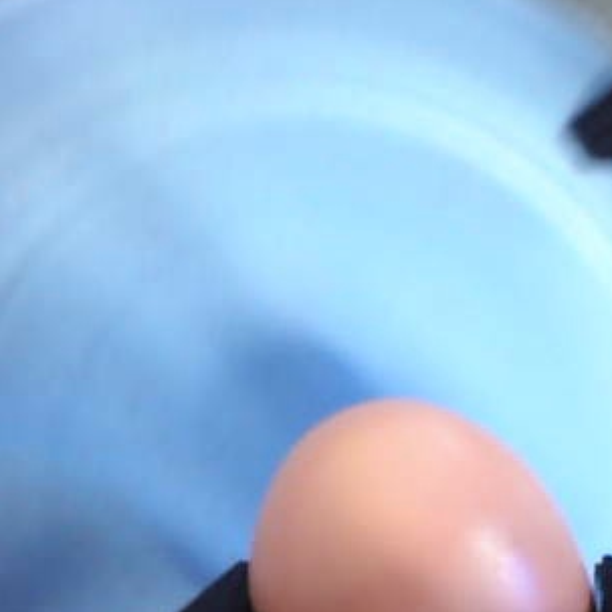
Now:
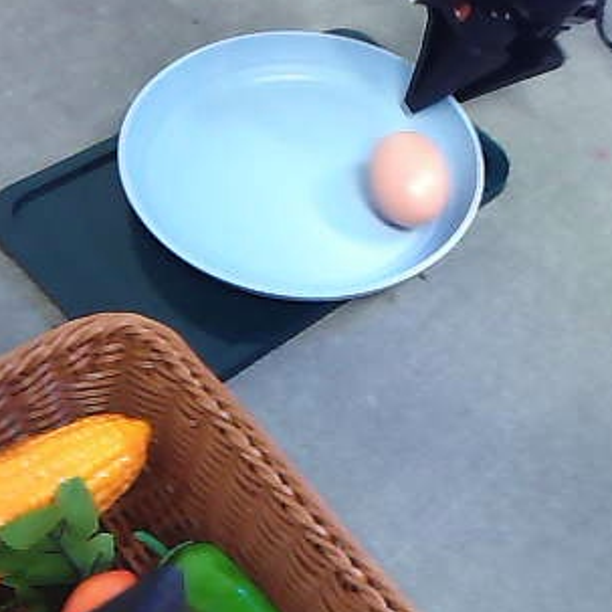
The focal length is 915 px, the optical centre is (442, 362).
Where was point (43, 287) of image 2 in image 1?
out of view
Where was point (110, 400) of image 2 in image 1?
out of view
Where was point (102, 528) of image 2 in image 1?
out of view
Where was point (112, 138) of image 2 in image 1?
out of view
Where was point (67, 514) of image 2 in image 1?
out of view
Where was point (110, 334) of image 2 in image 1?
out of view
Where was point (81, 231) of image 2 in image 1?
out of view
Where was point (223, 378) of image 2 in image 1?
out of view
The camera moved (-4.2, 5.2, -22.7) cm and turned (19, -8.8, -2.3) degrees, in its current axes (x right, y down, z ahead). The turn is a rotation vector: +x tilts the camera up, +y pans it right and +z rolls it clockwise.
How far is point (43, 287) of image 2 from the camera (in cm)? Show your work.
Same point in image 1: out of view, so can't triangulate
Depth ~ 47.7 cm
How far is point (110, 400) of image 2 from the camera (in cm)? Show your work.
Same point in image 1: out of view, so can't triangulate
Depth ~ 41.7 cm
